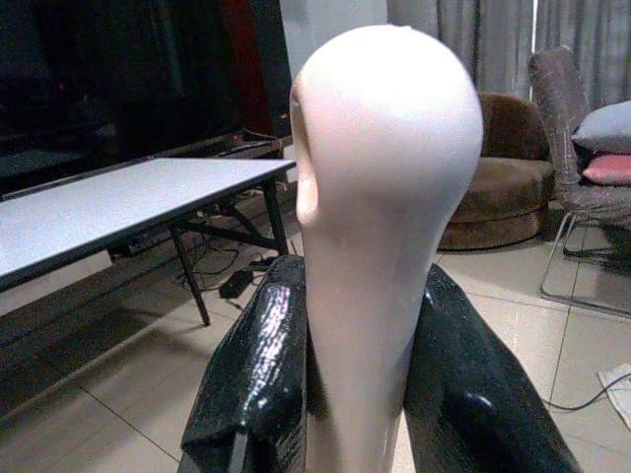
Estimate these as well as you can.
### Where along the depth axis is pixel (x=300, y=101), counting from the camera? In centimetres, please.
6.4 centimetres

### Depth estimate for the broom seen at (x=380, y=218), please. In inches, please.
2.2 inches

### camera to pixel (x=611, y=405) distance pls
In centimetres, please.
99.0 centimetres

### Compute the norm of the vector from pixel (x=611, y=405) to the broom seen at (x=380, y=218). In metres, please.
1.251 metres

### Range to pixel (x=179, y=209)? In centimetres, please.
84.3 centimetres

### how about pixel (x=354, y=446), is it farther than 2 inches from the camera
yes

